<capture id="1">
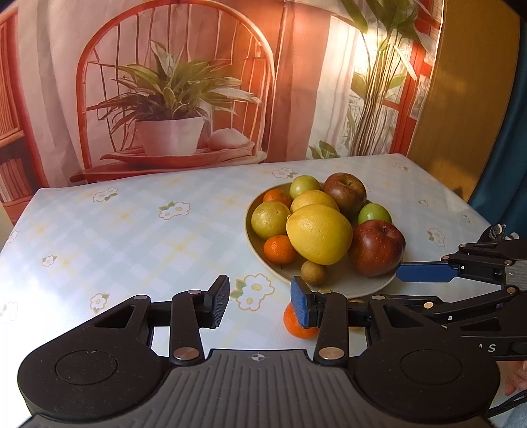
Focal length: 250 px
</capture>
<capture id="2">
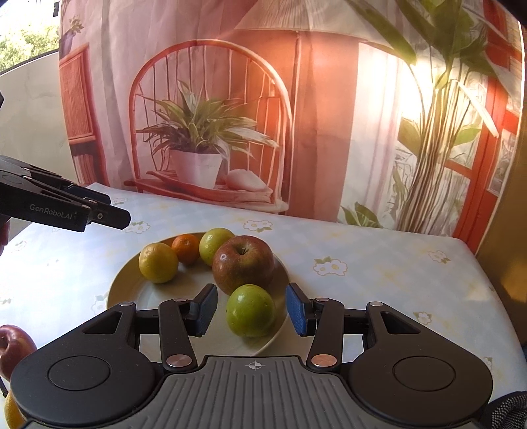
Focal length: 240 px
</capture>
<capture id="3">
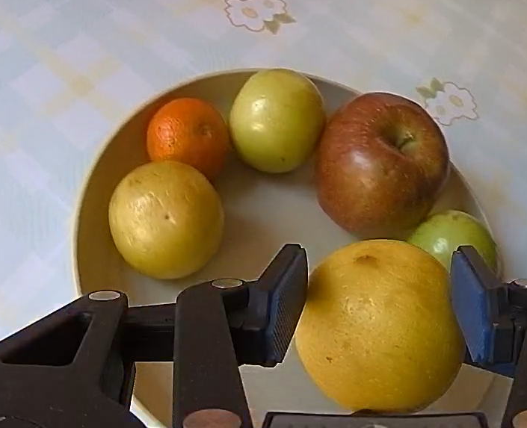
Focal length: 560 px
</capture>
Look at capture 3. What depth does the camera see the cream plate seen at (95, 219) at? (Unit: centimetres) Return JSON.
{"answer_cm": 21.7}
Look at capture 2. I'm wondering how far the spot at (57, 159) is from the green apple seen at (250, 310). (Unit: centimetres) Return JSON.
{"answer_cm": 104.0}
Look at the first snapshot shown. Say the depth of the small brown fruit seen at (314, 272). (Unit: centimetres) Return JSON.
{"answer_cm": 23.3}
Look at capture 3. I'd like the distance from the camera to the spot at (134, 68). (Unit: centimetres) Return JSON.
{"answer_cm": 28.8}
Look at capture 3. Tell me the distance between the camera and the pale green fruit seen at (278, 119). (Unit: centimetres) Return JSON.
{"answer_cm": 24.4}
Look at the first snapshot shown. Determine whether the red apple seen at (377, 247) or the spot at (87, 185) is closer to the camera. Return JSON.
{"answer": "red apple seen at (377, 247)"}
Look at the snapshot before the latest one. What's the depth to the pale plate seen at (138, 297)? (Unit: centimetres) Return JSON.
{"answer_cm": 25.3}
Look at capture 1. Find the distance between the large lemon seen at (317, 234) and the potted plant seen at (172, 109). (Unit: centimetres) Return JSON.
{"answer_cm": 38.5}
